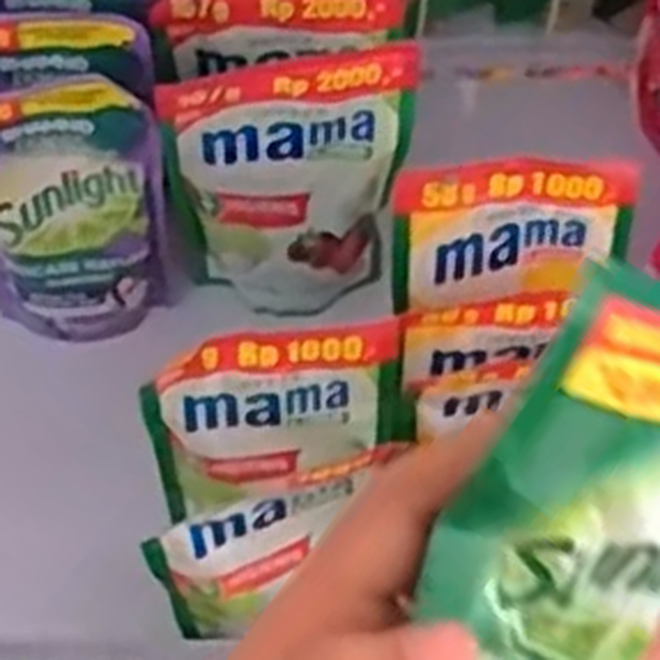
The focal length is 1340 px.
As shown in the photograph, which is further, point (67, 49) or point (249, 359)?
point (67, 49)

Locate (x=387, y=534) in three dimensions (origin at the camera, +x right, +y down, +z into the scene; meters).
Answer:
(0.011, 0.041, 0.274)

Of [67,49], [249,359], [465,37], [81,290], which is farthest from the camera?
[465,37]

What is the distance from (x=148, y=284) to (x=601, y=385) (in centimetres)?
34.7

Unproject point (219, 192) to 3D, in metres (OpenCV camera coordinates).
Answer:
(-0.045, -0.056, 0.539)

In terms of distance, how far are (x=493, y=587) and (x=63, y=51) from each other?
31.0 centimetres

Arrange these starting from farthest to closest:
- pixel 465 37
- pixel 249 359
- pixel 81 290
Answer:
pixel 465 37 → pixel 81 290 → pixel 249 359

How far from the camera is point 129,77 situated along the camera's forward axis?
50.7 centimetres

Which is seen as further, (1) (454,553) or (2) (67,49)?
(2) (67,49)

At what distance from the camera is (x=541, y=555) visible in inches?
10.43

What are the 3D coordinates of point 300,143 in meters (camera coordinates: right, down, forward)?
(-0.012, -0.073, 0.521)

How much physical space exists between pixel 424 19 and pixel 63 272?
0.230 meters

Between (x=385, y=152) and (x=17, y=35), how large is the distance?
149 mm

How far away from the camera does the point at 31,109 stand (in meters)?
0.481

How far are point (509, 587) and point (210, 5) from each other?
1.018ft

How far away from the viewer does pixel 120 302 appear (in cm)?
56.4

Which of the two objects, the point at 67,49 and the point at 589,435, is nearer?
the point at 589,435

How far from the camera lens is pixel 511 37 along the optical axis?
670 mm

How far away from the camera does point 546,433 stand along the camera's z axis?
0.252 metres

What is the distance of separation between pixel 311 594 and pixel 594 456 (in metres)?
0.064

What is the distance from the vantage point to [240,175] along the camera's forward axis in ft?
1.754

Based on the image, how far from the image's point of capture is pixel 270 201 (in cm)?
54.2

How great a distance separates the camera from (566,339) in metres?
0.243
